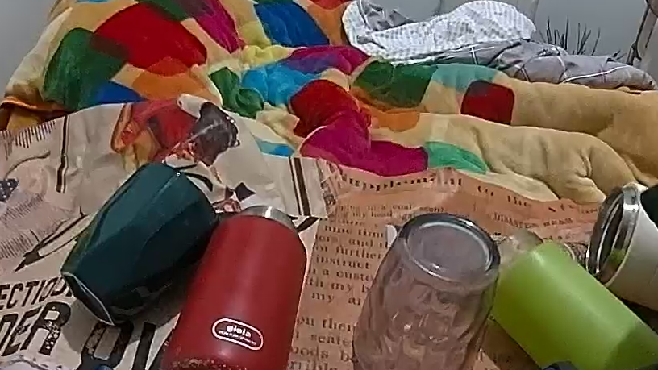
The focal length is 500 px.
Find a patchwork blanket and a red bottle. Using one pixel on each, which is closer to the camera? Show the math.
Patchwork blanket: at (149, 35), depth ≈ 66.7 cm
Red bottle: at (226, 359), depth ≈ 21.2 cm
Comparison: 21.2 < 66.7
Answer: red bottle
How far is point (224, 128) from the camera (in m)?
0.527
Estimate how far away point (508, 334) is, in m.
0.283
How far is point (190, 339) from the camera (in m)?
0.218
